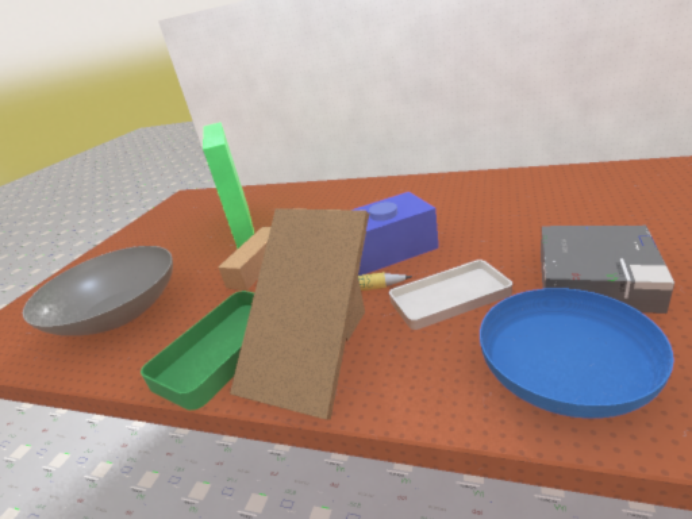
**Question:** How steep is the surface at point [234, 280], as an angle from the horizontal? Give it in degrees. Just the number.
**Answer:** 90

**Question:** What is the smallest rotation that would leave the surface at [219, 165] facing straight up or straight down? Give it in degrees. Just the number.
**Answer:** 90

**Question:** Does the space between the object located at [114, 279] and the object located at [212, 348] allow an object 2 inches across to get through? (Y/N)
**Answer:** Y

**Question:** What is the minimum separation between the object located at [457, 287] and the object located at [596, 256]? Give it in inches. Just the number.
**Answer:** 1

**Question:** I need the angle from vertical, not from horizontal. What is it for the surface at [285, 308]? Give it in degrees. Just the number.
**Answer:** 49

